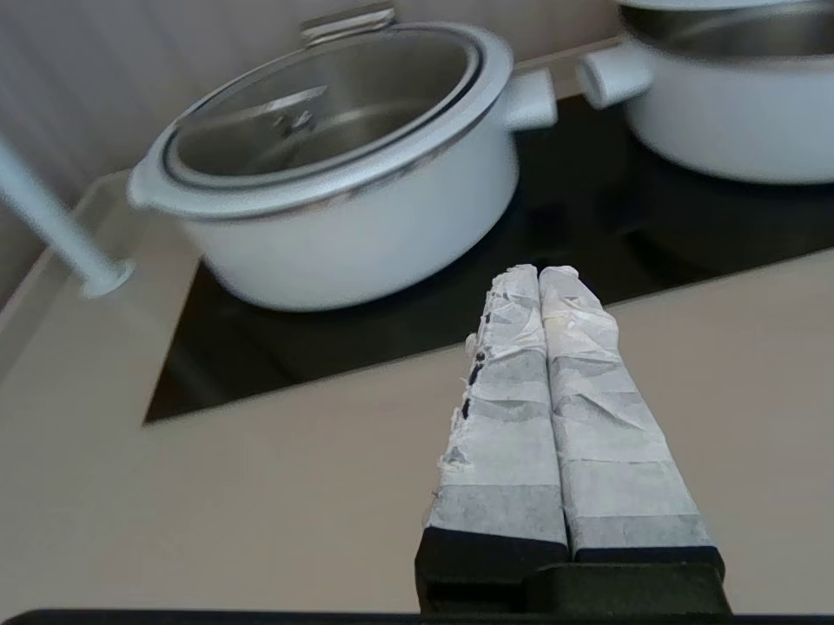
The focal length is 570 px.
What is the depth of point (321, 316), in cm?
48.7
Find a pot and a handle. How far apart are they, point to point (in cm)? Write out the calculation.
Pot: pixel (808, 92), depth ≈ 41.8 cm
Handle: pixel (615, 75), depth ≈ 49.0 cm
Offset in the image plane ≈ 13.5 cm
Depth offset = 49.0 - 41.8 = 7.2 cm
Distance = √(offset in the image plane² + depth offset²) = √(13.5² + 7.2²) = 15.3 cm
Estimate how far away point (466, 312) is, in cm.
45.1
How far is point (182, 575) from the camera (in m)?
0.35
